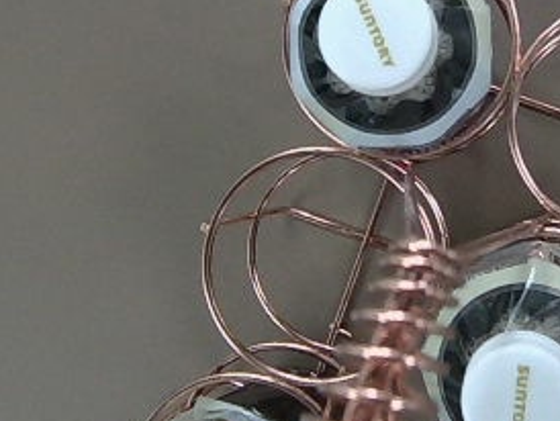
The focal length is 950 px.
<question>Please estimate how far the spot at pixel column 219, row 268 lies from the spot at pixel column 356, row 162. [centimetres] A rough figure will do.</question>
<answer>Close to 9 centimetres.</answer>
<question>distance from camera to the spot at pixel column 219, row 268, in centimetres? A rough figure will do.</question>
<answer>Maybe 48 centimetres.</answer>
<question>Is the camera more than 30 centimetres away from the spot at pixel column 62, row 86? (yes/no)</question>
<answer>yes</answer>
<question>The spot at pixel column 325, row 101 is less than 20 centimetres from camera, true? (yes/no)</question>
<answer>no</answer>
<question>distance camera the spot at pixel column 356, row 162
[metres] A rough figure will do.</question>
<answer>About 0.46 metres.</answer>
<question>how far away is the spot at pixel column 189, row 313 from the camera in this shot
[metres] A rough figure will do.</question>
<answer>Roughly 0.49 metres from the viewpoint.</answer>
